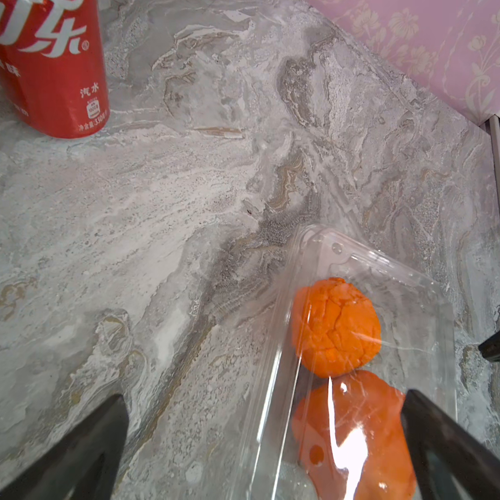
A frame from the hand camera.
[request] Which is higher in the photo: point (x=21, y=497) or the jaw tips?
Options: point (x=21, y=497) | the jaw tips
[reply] the jaw tips
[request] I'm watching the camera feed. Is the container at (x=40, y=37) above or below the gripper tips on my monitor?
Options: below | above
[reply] above
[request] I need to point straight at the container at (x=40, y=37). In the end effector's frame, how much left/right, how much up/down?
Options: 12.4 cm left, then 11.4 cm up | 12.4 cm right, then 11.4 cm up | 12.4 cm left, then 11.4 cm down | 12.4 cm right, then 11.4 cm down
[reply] 12.4 cm left, then 11.4 cm up
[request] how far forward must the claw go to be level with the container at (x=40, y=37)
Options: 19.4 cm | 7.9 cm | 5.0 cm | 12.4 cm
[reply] 12.4 cm
